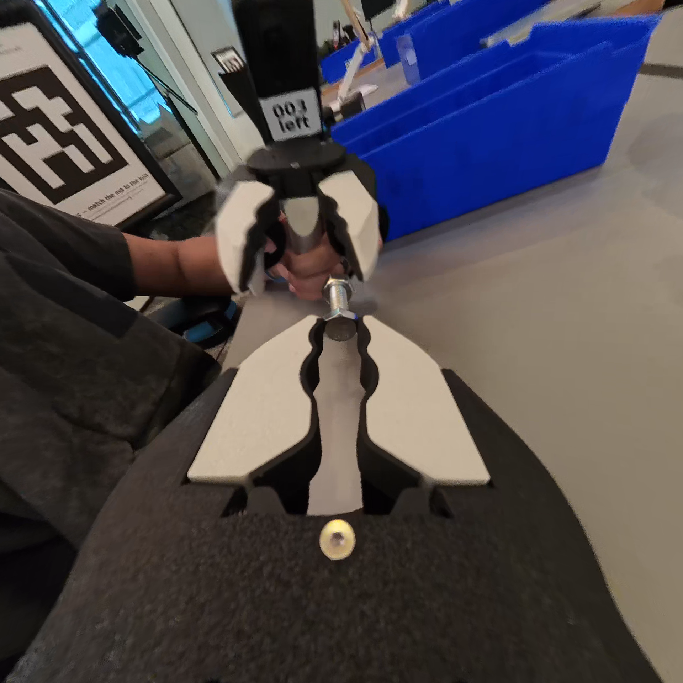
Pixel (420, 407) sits 0.080 m from the camera.
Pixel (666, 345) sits 0.166 m from the camera.
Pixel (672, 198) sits 0.232 m from the camera.
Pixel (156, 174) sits 0.587 m from the camera.
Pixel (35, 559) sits 0.216 m from the camera.
